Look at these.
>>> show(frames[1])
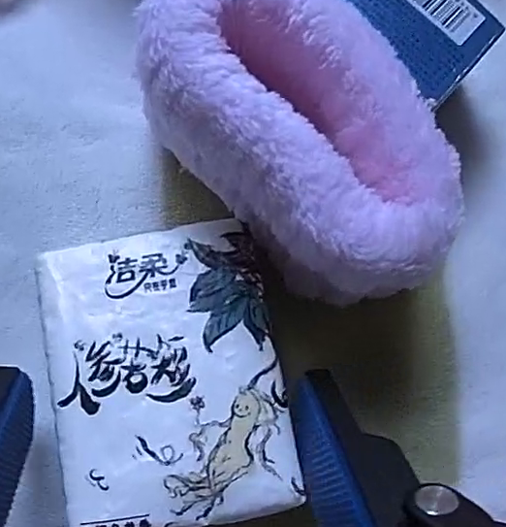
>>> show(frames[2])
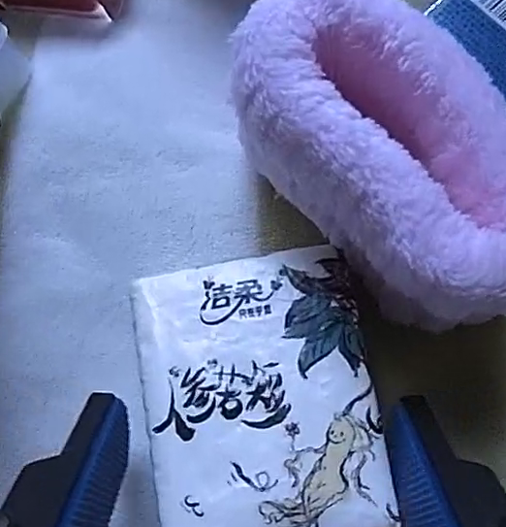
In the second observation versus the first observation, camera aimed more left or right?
left

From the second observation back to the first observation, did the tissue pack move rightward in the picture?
no

